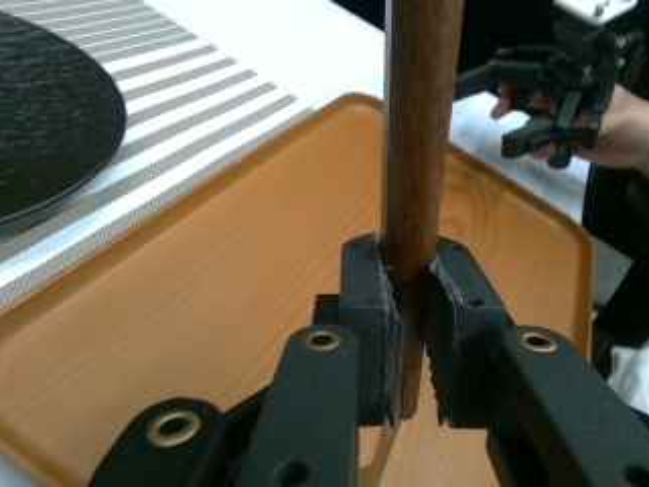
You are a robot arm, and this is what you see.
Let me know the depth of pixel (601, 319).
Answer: Approximately 0.544 m.
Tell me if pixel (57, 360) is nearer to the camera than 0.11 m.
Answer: No.
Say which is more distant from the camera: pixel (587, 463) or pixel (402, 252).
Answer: Pixel (402, 252).
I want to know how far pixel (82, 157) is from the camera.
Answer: Approximately 0.253 m.
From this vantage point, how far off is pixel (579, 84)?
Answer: Approximately 0.346 m.
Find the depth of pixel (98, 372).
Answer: Approximately 0.197 m.
